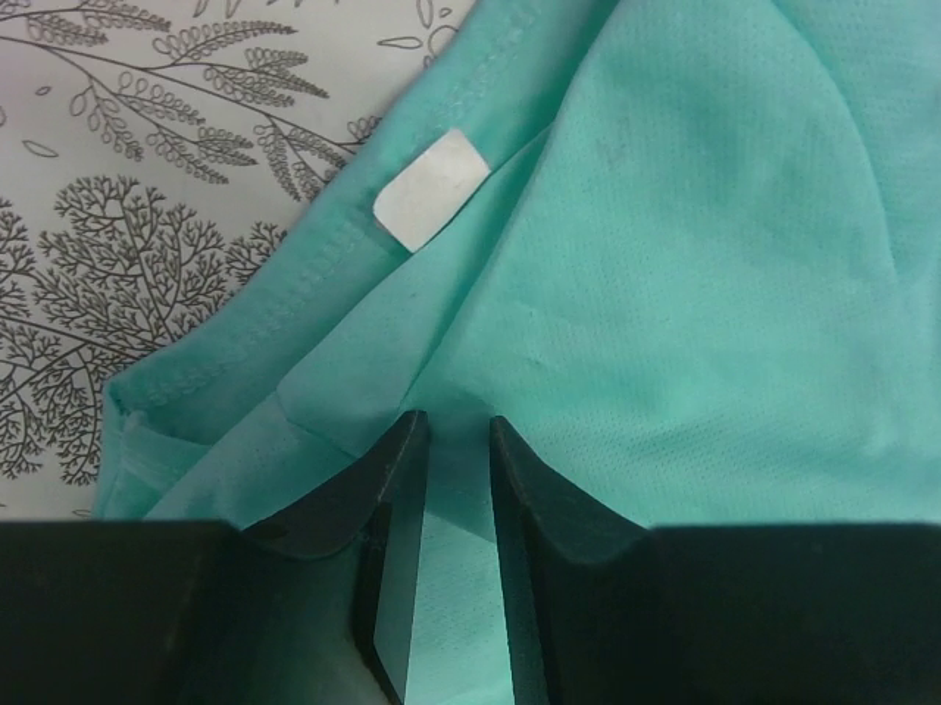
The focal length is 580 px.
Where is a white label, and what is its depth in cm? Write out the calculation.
Position in the image: (430, 193)
Edge pixels: (389, 229), (477, 150)
Apparent span = √((477 − 389)² + (229 − 150)²) = 118 px
True span ≈ 2.7 cm
Depth = focal length × true span ÷ apparent span = 580 × 2.7 ÷ 118 = 13.3 cm
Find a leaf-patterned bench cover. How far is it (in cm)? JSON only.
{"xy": [134, 176], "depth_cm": 12.6}
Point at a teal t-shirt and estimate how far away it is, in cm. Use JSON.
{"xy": [691, 294], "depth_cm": 15.3}
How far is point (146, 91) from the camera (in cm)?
12.1
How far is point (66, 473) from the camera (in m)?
0.146
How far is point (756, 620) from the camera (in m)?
0.030
